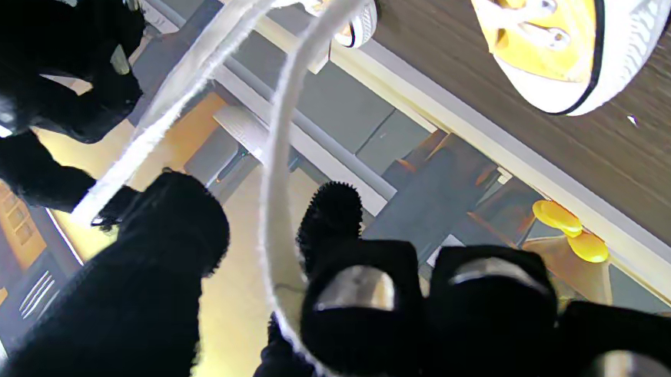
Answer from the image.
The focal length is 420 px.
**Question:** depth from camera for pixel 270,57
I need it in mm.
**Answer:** 641 millimetres

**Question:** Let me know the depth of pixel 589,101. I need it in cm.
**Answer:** 19.1 centimetres

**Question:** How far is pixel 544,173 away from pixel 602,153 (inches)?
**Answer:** 4.4 inches

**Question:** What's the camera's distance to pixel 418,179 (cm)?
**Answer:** 50.9 centimetres

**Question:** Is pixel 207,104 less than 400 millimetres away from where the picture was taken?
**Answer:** nope

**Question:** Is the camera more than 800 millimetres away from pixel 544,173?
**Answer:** nope

